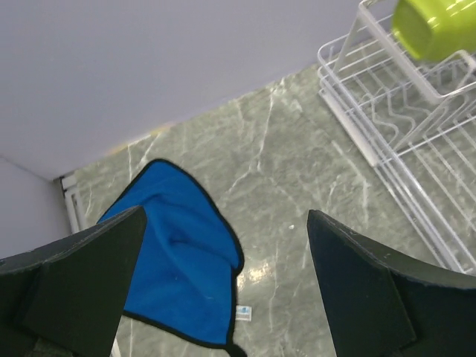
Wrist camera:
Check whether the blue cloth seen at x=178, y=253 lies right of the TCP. no
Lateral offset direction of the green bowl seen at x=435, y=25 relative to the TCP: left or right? right
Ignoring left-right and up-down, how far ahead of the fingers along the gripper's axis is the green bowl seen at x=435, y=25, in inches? 8.1
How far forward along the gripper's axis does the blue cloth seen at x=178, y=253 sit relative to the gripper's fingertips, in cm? 11.3
